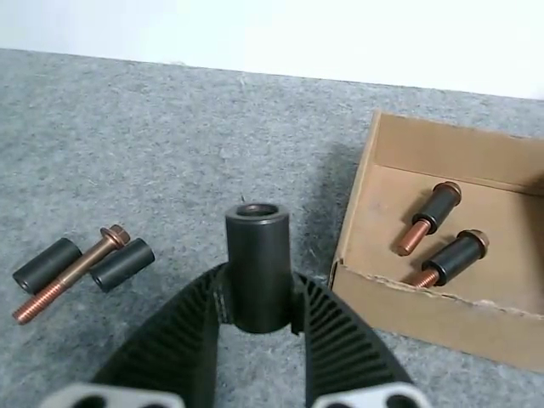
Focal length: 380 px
Q: depth from camera for the black sleeve @ (257, 264)
(A) 250 millimetres (B) 114 millimetres (C) 52 millimetres
A: (B)
Q: The surface at (185, 170) and the surface at (74, 324): which of them is farther from the lens?
(A) the surface at (185, 170) (B) the surface at (74, 324)
A: (A)
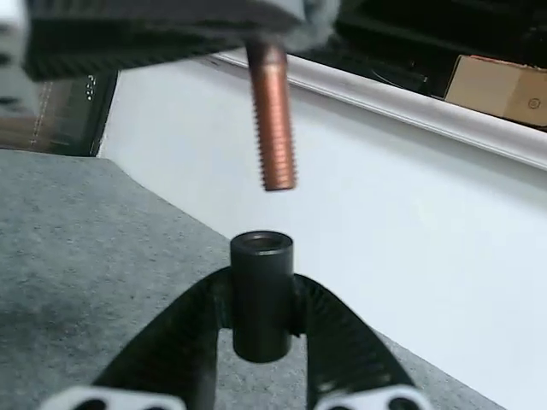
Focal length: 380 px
Q: depth from camera for the black sleeve @ (262, 291)
(A) 168 millimetres (B) 113 millimetres
A: (B)
Q: The surface at (274, 28) and the surface at (61, 301): which of them is farther from the lens?
(A) the surface at (61, 301) (B) the surface at (274, 28)
A: (A)
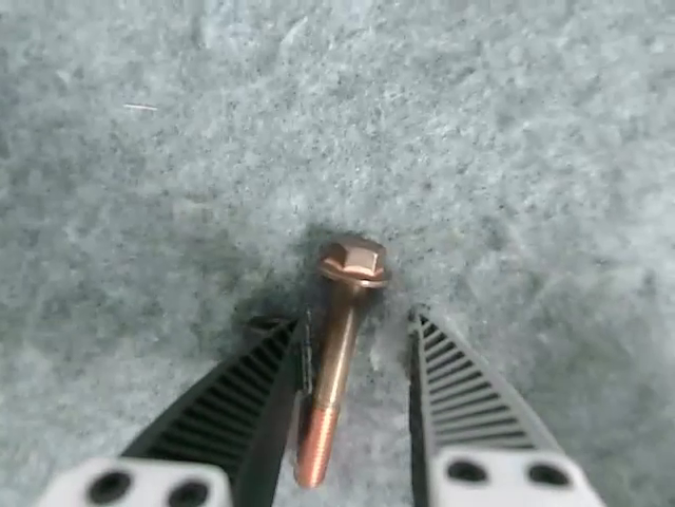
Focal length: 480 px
Q: depth from camera for the copper bolt @ (353, 263)
(A) 58 millimetres (B) 122 millimetres (C) 256 millimetres
A: (B)
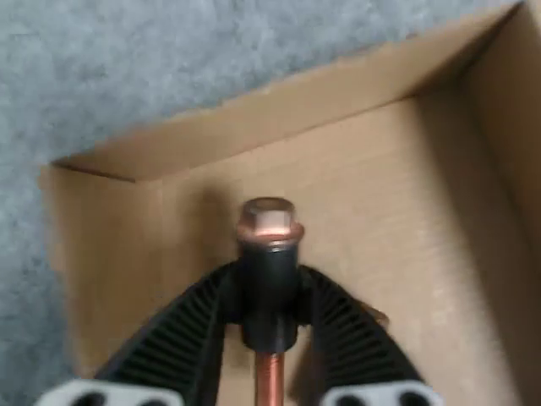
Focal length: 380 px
Q: depth from camera for the copper bolt @ (269, 221)
(A) 64 millimetres (B) 109 millimetres
A: (B)
